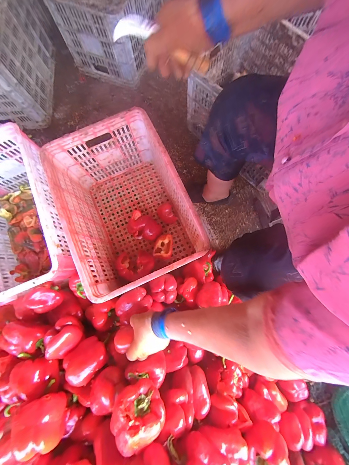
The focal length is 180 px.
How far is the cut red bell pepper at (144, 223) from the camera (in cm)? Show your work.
Edge pixels: (129, 220), (160, 235)
Actual size across the view ≈ 14.3 cm
Size in the image = √((160 − 129)² + (235 − 220)²) = 34 px
Depth = focal length × actual size / size in the image = 180 × 14.3 / 34 = 75.7 cm
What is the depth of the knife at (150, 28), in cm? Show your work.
Edge pixels: (115, 26), (209, 61)
Actual size across the view ≈ 19.3 cm
Size in the image = √((209 − 115)² + (61 − 26)²) = 100 px
Depth = focal length × actual size / size in the image = 180 × 19.3 / 100 = 34.7 cm
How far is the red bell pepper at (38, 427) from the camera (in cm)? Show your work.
Edge pixels: (64, 393), (17, 460)
Actual size across the view ≈ 18.2 cm
Size in the image = √((64 − 17)² + (460 − 393)²) = 82 px
Depth = focal length × actual size / size in the image = 180 × 18.2 / 82 = 40.0 cm
